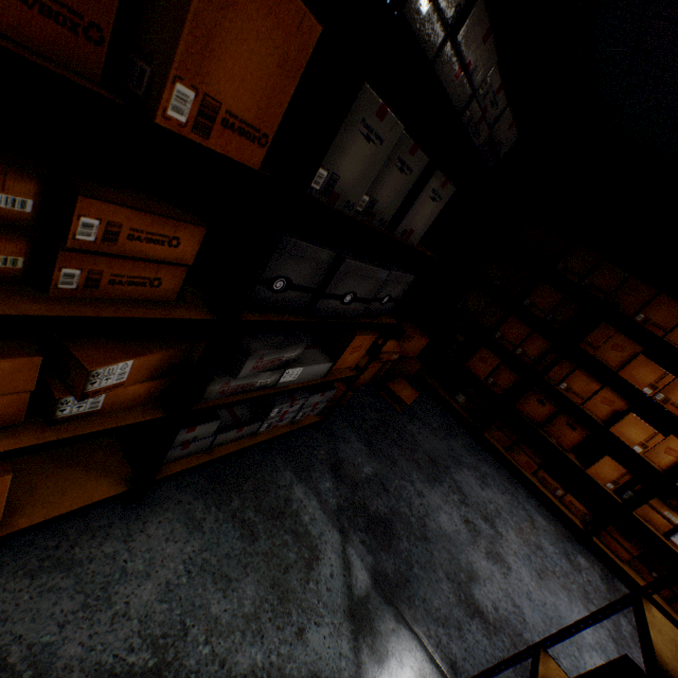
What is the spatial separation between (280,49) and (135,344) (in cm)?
82

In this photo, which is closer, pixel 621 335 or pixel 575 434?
pixel 621 335

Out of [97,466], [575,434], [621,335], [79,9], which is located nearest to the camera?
[79,9]

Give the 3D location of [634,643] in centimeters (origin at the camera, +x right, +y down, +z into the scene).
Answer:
(211, 218, 242)

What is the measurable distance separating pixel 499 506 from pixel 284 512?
207 centimetres

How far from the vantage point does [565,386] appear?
10.6ft

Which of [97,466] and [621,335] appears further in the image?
[621,335]

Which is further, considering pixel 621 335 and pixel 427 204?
pixel 621 335

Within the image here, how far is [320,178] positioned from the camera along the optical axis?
35.5 inches

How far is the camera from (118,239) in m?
0.73

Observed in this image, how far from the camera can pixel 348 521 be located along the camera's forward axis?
1.89 metres

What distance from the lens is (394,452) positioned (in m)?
2.65

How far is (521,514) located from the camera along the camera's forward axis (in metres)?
2.97

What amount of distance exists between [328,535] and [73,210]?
1737 millimetres

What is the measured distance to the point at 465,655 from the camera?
1647 millimetres

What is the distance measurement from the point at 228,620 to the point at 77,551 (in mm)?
582

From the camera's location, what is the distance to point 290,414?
2.00m

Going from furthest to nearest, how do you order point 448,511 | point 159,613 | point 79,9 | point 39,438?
point 448,511, point 159,613, point 39,438, point 79,9

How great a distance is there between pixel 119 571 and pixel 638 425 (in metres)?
3.73

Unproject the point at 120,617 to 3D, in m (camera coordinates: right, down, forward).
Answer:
(-0.71, 0.90, 1.10)

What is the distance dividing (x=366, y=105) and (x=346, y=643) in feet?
6.30

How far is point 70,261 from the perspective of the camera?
69 centimetres

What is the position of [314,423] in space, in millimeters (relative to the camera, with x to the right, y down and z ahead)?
(-163, 551, 2219)
